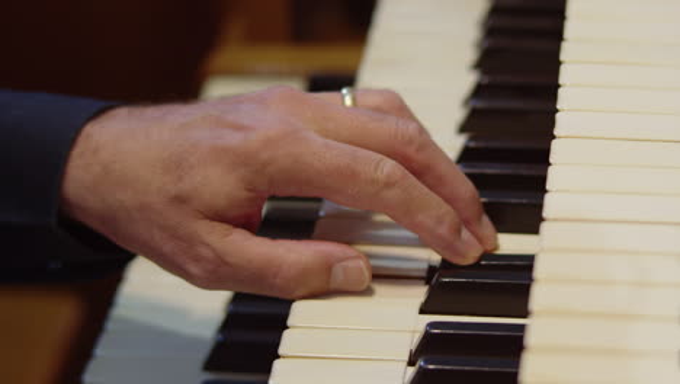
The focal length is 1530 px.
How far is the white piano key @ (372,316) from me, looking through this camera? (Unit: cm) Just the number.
60.5
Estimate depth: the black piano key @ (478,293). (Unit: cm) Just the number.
60.4
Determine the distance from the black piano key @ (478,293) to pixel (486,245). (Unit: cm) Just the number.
3.3
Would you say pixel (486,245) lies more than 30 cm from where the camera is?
Yes.
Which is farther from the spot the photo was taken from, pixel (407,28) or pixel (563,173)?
pixel (407,28)
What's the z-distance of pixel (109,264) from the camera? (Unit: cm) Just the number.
74.1
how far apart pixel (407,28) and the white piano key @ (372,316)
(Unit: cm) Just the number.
24.3
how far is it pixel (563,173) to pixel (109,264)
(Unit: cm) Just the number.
27.3
